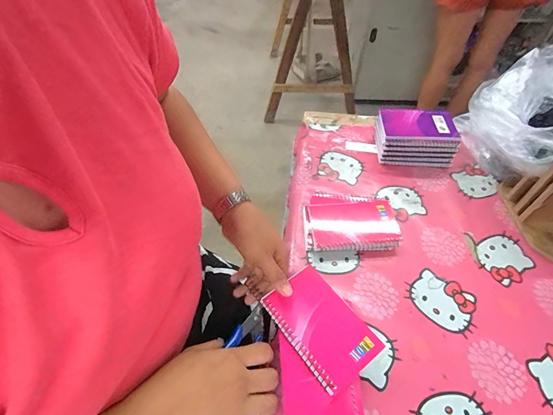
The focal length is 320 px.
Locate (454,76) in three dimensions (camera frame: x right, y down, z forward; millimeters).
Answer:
(808, -591, 1456)

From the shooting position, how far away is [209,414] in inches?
11.30

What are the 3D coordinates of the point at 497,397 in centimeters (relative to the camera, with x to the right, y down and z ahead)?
(25.7, 22.1, 37.3)

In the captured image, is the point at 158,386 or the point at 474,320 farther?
the point at 474,320

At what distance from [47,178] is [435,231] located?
504 mm

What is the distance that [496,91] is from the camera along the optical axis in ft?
1.810

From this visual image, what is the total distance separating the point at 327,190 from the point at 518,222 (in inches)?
12.14

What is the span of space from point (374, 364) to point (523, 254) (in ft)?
0.977

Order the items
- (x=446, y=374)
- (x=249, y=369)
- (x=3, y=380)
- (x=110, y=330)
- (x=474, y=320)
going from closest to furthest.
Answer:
1. (x=3, y=380)
2. (x=110, y=330)
3. (x=249, y=369)
4. (x=446, y=374)
5. (x=474, y=320)

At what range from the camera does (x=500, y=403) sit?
1.210 ft

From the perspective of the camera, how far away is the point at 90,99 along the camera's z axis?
213 mm

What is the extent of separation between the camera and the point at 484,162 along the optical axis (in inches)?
23.29

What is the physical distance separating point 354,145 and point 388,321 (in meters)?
0.351

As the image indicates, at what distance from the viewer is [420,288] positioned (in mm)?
457

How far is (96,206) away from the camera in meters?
0.209

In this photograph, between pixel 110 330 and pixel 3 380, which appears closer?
pixel 3 380

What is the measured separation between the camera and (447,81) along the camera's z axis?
58.82 inches

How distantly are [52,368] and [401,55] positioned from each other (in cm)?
187.8

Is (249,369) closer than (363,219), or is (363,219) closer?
(249,369)

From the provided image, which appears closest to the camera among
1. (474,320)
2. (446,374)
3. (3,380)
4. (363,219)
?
(3,380)

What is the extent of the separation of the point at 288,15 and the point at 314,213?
1855 mm

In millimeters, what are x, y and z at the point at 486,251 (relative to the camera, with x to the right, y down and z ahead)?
(320, 68, 490)

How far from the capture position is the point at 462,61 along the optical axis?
4.601 feet
